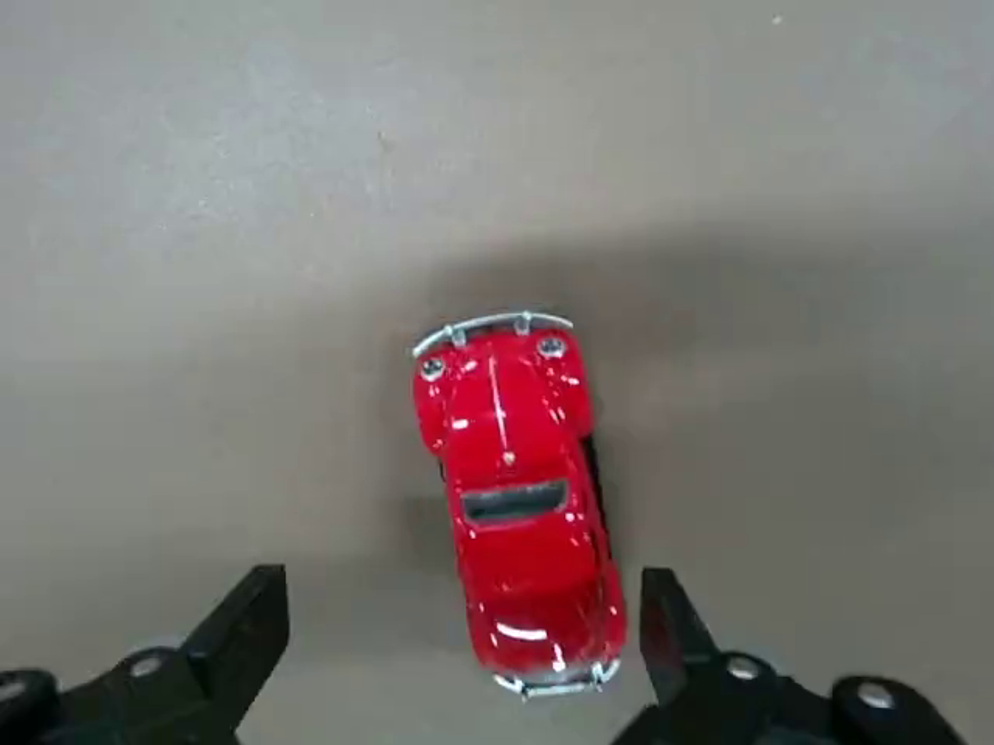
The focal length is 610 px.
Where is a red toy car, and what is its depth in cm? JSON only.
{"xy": [514, 498], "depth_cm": 15.0}
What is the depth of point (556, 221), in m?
0.162
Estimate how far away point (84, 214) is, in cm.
16.5
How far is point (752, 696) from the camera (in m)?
0.089
